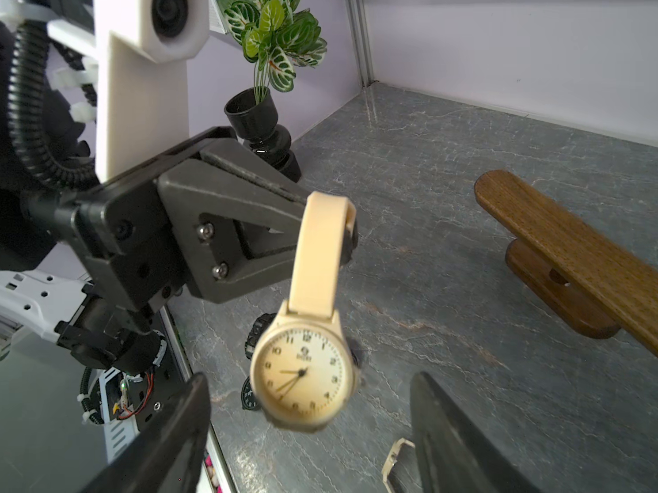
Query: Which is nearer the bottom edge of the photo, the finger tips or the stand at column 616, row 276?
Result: the finger tips
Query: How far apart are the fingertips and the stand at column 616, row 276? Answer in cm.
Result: 32.9 centimeters
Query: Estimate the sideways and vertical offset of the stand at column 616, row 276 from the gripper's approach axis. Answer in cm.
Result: 27.8 centimeters right, then 7.3 centimeters down
